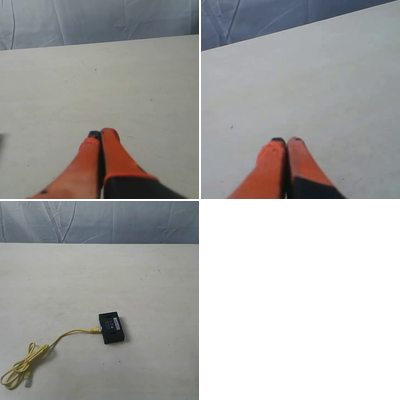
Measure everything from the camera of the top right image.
Less than 2000 mm between the lens and the surface at (349,4)? (yes/no)

yes

Which sits in front relative to the camera, the surface at (339,13) or the surface at (255,105)?

the surface at (255,105)

Please report the distance between the lens and the surface at (344,130).

roughly 458 mm

In this picture, how far from the camera is the surface at (224,182)?

roughly 399 mm

How far does the surface at (221,58) lie from the point of view of this shot?

roughly 587 mm

What's the range from the camera to the surface at (230,116)?

roughly 478 mm

